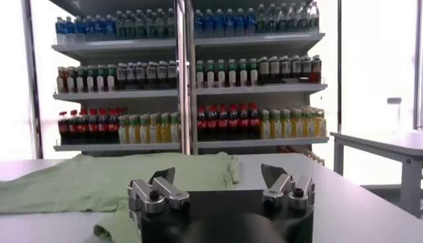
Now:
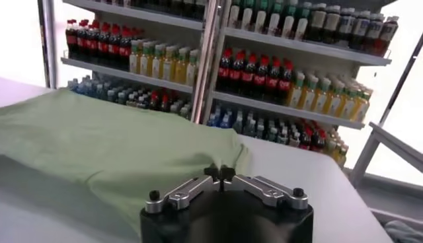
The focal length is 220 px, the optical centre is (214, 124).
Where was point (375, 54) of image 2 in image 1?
[314, 83]
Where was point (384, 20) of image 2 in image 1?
[311, 59]
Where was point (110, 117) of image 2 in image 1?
[125, 164]
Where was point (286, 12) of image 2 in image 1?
[239, 68]
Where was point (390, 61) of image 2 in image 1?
[326, 85]
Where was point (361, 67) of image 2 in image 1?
[310, 96]
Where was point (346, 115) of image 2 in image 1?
[311, 133]
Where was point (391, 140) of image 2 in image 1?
[352, 140]
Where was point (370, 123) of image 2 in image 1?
[331, 133]
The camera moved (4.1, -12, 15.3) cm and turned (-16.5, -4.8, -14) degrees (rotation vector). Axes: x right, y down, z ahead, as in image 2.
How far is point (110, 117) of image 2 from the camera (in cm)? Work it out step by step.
In image 1: (125, 164)
Lens distortion: small
Corrected for the turn = (125, 164) rotated by (16.5, 4.8, 14) degrees = (146, 81)
Shift in x = 146 - 110 = 36 px
Pixels from centre = 146 - 214 = -68 px
Depth = (focal length × move right - pixels from centre × move ahead) / shift = (220 × 4.1 - (-68) × 15.3) / 36 = (902 - (-1040.4)) / 36 = 1942.4 / 36 = 54.0 cm
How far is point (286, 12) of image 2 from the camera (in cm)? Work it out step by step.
In image 1: (239, 68)
Lens distortion: small
Corrected for the turn = (239, 68) rotated by (16.5, 4.8, 14) degrees = (285, 4)
Shift in y = 4 - 12 = -8 px, too small to triangulate
Estimated depth ≈ 115.2 cm
